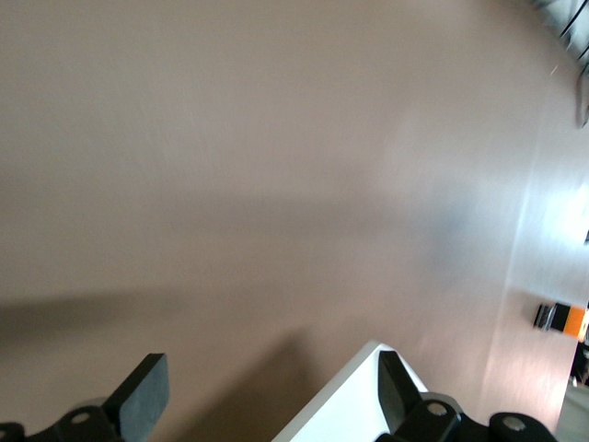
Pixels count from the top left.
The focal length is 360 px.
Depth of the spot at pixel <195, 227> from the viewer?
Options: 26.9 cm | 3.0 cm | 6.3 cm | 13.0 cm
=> 26.9 cm
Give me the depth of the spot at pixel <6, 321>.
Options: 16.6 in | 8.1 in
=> 8.1 in
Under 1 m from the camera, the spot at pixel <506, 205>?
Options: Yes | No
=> Yes
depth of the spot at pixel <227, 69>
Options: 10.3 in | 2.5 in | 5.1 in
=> 10.3 in
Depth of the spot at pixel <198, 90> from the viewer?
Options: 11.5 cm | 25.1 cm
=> 25.1 cm
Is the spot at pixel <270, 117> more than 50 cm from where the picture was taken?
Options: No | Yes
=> No
